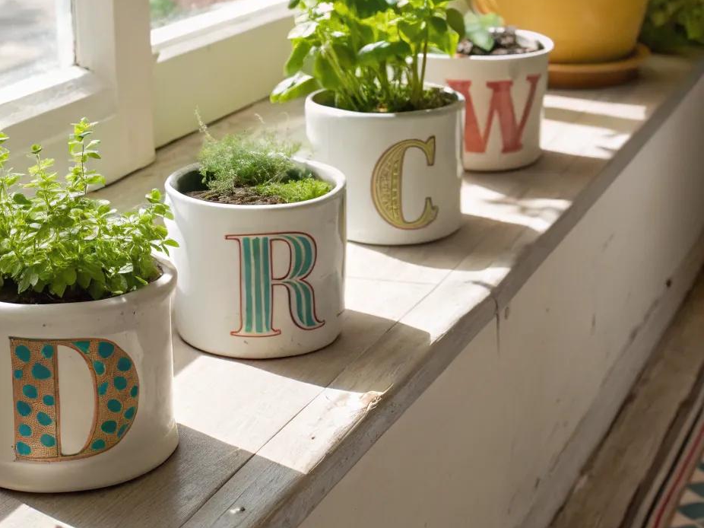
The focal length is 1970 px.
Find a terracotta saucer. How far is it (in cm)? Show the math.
Position in the image: (597, 71)
Opposite edges: (548, 81), (648, 56)
Span in pixels = sqrt((648 - 548)**2 + (81 - 56)**2) = 103 px
Real span ~ 9.1 cm
Depth = focal length * real span / span in pixels = 1970 * 9.1 / 103 = 174.0 cm
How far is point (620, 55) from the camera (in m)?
1.759
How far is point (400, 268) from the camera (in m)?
1.276
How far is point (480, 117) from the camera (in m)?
1.446
